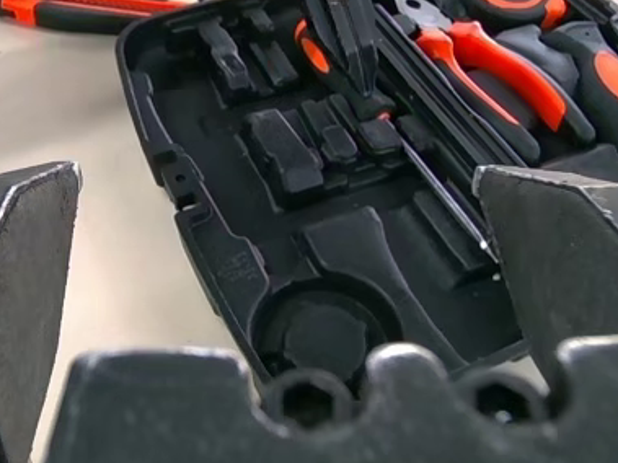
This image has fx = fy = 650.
Operator: From the camera, how far is the point at (x=224, y=406), in centimetres?
Robot: 5.1 cm
Operator: Verify: the point at (x=310, y=286) has smaller depth from the camera than the point at (x=377, y=163).
Robot: Yes
Operator: How far are the point at (x=220, y=294) and the point at (x=377, y=163) from each other, in centimetres?
Robot: 10.4 cm
Operator: Find which of the point at (x=12, y=142) and the point at (x=220, y=294) lies farther from the camera.
Robot: The point at (x=12, y=142)
Operator: Straight-line distance, the point at (x=224, y=406) to the point at (x=310, y=286), in centimetres?
Robot: 21.5 cm
Operator: The point at (x=12, y=142) and the point at (x=356, y=25): distance, in centimetres?
Robot: 18.4 cm
Operator: At what distance from the camera does the point at (x=375, y=176) appear, in centimetres?
Robot: 30.9 cm
